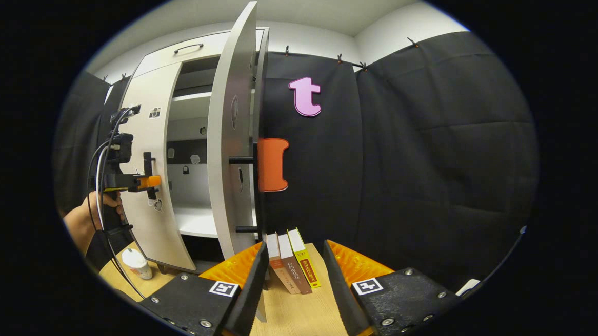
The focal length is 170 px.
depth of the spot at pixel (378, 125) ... 691 mm
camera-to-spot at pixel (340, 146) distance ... 728 mm
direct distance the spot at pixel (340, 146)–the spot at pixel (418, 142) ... 351 mm
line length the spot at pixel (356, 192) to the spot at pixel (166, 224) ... 779 mm
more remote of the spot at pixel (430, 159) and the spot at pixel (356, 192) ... the spot at pixel (356, 192)
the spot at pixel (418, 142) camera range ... 501 mm
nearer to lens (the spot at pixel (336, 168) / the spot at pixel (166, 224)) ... the spot at pixel (166, 224)
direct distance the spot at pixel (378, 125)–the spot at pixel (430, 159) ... 319 mm
